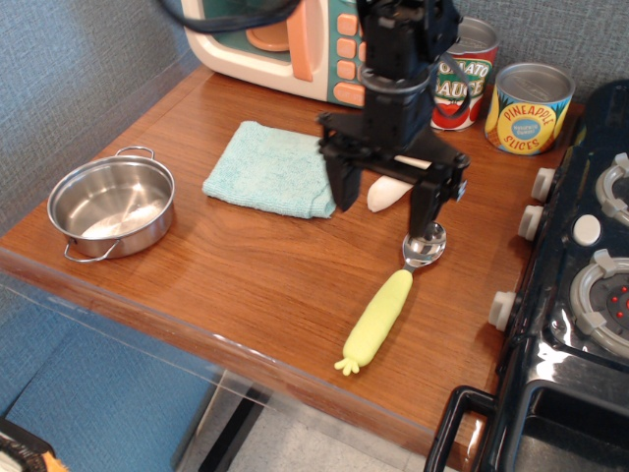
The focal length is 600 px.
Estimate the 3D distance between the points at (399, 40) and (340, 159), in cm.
9.4
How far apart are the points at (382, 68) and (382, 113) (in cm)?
2.8
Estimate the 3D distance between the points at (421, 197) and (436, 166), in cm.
2.1
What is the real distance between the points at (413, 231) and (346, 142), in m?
0.073
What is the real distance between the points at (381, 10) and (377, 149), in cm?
8.2
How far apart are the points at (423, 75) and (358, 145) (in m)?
0.075
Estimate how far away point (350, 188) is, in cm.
41.3
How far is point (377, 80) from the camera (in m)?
0.330
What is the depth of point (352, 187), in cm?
41.6
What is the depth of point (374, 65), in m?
0.329
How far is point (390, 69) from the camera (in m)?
0.324
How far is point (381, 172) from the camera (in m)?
0.384
